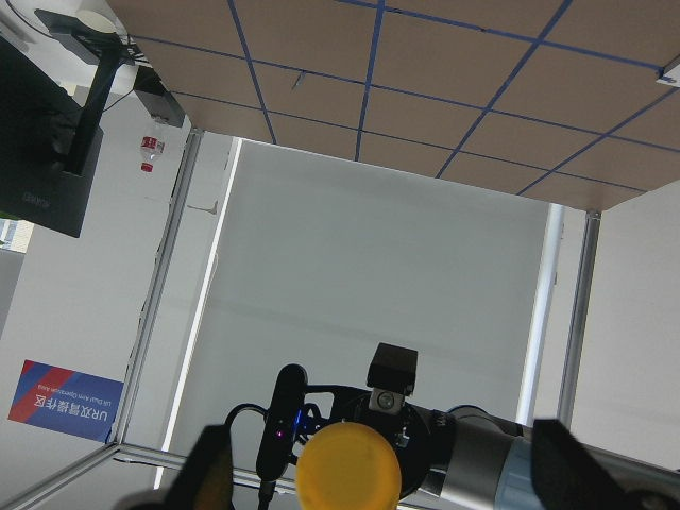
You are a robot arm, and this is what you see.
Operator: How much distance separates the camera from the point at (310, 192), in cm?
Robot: 245.6 centimetres
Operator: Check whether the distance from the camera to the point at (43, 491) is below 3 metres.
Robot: yes
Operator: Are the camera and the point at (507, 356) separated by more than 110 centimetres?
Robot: yes
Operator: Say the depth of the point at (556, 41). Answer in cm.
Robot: 72.2 centimetres
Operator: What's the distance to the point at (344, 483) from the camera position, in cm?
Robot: 18.9 centimetres
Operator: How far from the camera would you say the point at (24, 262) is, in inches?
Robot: 94.2 inches
